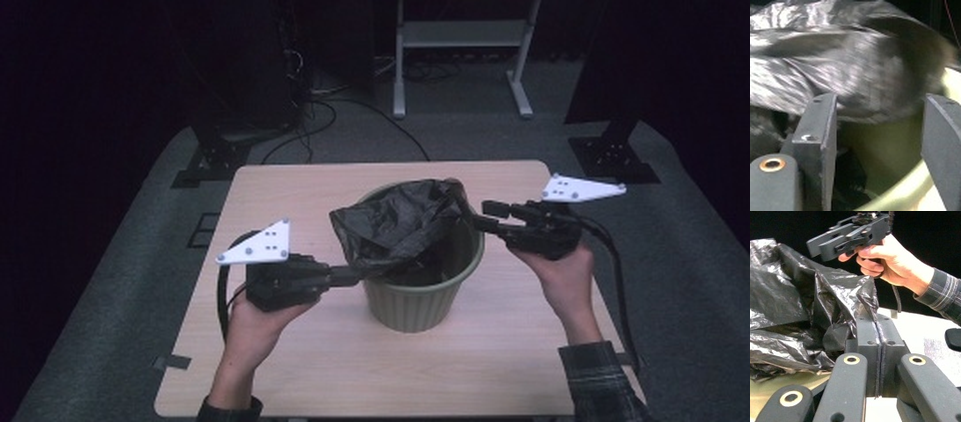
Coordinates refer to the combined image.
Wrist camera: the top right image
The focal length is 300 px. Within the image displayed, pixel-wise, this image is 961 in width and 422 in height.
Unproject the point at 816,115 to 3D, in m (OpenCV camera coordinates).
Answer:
(-0.011, 0.003, 0.087)

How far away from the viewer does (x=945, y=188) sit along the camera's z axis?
0.274 ft

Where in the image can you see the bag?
(768, 75)

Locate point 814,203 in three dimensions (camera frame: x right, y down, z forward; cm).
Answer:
(-1.0, 2.5, 7.5)

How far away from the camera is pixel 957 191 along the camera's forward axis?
75mm

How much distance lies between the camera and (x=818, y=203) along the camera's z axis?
2.94 inches

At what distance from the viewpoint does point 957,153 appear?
75 millimetres

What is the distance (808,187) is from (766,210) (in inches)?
0.79

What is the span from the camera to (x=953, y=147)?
0.253 feet

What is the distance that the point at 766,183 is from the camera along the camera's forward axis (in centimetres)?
6.2

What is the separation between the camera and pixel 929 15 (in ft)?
5.34

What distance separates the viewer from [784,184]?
0.200 ft
